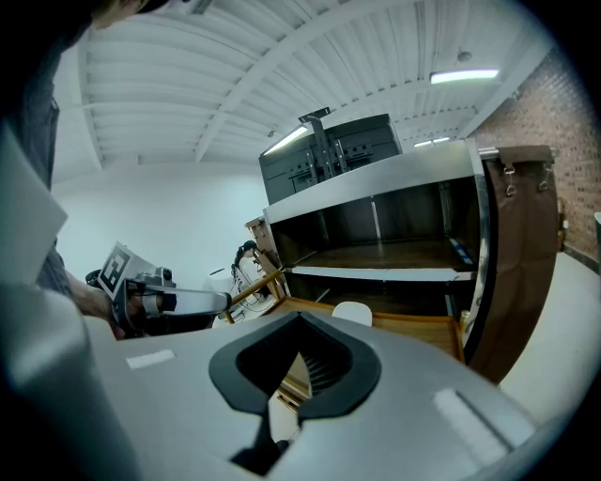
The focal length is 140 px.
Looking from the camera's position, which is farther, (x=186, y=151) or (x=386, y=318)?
(x=186, y=151)

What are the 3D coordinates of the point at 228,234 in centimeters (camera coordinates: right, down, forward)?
(-150.5, -13.0, 272.3)

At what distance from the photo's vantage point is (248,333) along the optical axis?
0.07 meters

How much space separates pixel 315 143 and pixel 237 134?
228.5cm

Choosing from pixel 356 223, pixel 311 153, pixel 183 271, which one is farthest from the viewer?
pixel 183 271

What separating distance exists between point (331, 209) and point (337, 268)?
1.685 ft

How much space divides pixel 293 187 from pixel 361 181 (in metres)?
0.93

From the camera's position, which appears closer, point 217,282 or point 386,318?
point 386,318

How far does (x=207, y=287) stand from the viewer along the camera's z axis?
2.13 meters

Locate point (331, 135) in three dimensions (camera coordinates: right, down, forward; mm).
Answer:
(235, -851, 985)

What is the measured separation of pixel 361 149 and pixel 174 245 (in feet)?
9.45

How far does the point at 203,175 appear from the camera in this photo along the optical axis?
2430mm

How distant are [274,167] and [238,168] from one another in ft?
8.28

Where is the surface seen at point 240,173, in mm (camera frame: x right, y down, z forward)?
(-1488, -1644, 3115)

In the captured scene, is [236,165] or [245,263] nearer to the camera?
[245,263]

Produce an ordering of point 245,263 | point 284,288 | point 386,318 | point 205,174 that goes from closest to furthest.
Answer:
point 386,318
point 284,288
point 245,263
point 205,174

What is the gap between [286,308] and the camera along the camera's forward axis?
56.7 cm

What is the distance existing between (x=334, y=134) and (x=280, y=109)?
1.99 metres

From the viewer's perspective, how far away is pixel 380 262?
1.549ft

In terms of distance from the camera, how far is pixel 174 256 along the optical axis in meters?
1.89

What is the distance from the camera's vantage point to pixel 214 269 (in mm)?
2387

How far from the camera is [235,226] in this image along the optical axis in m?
2.85

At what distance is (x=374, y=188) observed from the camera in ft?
1.08
